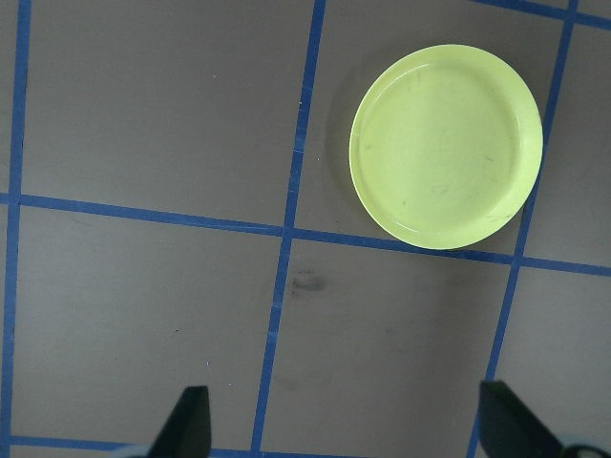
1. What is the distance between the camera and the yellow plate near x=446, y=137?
417 millimeters
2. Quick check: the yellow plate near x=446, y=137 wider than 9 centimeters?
yes
